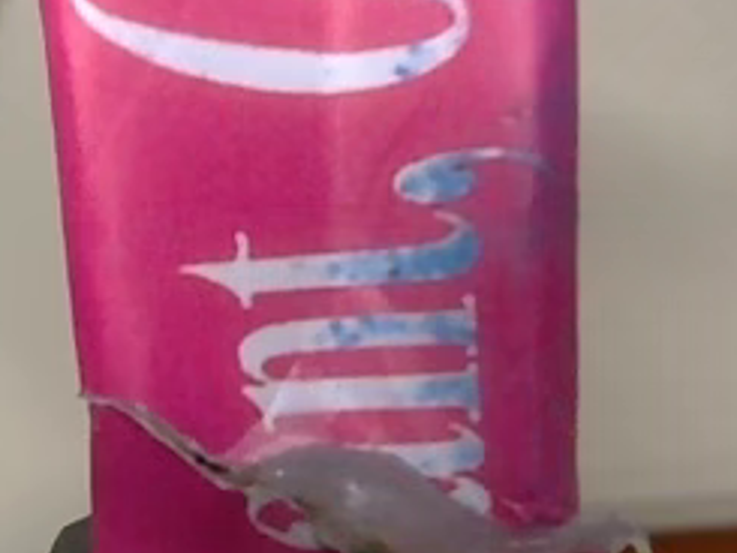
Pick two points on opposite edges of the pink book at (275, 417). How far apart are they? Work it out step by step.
Actual size ~ 2.4 cm
Edges: (97, 419), (572, 415)
Size in pixels = sqrt((572 - 97)**2 + (419 - 415)**2) = 475 px
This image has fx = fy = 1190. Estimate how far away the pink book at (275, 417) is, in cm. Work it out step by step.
Depth = focal length * actual size / size in pixels = 1190 * 2.4 / 475 = 6.0 cm
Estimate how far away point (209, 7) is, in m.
0.058
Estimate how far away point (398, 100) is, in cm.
5.8
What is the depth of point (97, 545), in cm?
6.2
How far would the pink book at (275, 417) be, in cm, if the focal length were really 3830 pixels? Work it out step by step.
Depth = focal length * actual size / size in pixels = 3830 * 2.4 / 475 = 19.4 cm
